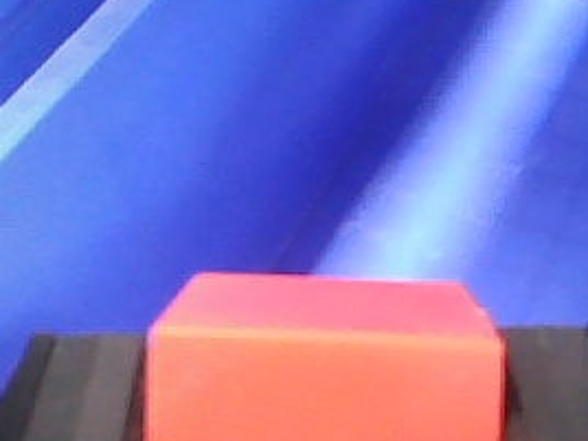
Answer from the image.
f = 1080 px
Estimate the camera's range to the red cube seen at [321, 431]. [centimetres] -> 10.5 cm
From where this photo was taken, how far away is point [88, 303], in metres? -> 0.411 m
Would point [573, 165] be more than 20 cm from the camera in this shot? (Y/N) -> Y
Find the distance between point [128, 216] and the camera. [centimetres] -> 41.9 cm
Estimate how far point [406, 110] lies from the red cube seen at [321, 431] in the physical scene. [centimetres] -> 47.7 cm
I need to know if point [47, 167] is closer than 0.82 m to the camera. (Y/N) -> Y
